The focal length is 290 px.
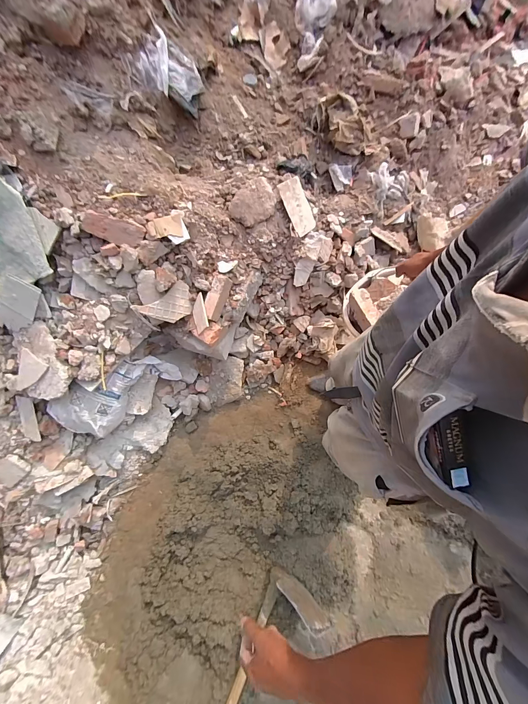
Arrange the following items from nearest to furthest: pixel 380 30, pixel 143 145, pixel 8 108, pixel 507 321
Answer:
pixel 507 321, pixel 8 108, pixel 143 145, pixel 380 30

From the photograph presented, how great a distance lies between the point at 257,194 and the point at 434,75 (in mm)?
1106

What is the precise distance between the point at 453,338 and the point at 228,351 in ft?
3.264

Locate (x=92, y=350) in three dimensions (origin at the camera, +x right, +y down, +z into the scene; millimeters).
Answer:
(-546, -5, 927)

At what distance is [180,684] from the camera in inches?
42.40

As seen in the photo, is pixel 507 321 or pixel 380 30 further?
pixel 380 30

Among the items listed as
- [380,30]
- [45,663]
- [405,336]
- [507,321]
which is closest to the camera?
[507,321]

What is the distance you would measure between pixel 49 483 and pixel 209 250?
101.1 centimetres

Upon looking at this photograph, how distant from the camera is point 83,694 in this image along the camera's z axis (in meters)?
1.068

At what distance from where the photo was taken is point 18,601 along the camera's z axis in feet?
3.682

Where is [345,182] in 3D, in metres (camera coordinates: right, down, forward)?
(0.358, -0.744, 1.274)

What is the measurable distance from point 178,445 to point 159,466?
0.113 metres

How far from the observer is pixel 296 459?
3.949ft

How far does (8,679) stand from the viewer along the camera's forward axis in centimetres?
107.0

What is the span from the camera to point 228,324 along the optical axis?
1.074 metres

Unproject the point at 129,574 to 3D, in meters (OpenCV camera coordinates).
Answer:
(-0.546, 0.904, 1.182)

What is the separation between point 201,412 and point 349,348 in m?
0.826

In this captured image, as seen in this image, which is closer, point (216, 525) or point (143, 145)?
point (143, 145)

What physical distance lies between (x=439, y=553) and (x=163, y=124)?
73.62 inches

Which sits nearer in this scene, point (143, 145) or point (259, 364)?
point (143, 145)

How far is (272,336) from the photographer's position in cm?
125.0

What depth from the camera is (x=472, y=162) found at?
53.07 inches

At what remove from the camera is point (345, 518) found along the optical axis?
47.09 inches
